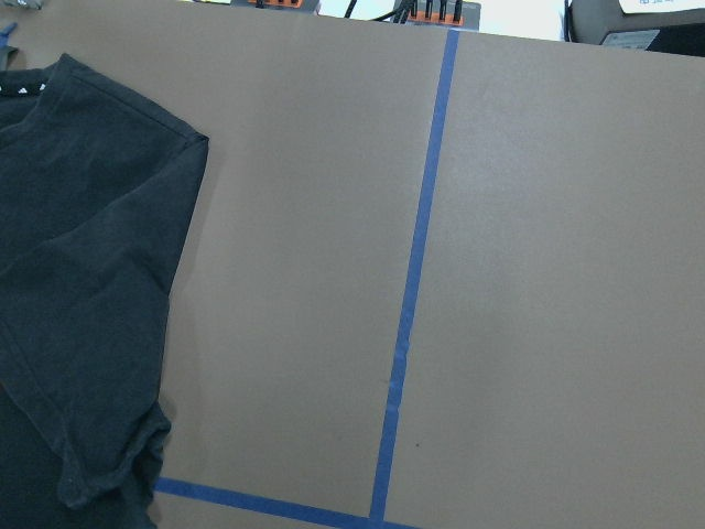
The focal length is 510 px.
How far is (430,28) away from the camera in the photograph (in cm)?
44.4

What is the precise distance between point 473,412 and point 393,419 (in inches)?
2.21

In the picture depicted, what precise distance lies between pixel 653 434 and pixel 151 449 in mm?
348

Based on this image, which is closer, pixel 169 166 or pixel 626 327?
pixel 626 327

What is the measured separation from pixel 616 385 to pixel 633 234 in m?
0.12

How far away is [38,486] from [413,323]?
11.50 inches

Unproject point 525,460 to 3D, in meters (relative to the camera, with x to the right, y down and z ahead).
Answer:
(0.118, 0.136, 0.350)

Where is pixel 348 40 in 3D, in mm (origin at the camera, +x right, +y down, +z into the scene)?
(-5, -194, 445)

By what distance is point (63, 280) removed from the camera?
395 mm

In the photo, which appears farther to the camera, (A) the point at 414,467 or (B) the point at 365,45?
(B) the point at 365,45

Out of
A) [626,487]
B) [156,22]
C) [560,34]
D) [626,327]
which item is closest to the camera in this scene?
[626,487]

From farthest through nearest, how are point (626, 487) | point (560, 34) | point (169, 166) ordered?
1. point (560, 34)
2. point (169, 166)
3. point (626, 487)

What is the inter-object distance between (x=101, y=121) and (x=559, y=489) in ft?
1.50

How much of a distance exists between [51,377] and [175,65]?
0.28 m

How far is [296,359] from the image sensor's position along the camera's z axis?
0.38 meters

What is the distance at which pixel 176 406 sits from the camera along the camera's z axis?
0.37 m

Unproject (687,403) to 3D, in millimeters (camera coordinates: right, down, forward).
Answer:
(234, 99, 355)

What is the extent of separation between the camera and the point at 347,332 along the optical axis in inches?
14.90

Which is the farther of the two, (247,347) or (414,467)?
(247,347)

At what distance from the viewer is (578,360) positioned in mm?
366

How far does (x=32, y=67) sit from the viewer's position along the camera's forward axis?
45.6cm

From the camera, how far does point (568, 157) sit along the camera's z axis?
40.8cm

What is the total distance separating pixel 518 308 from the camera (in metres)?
0.38
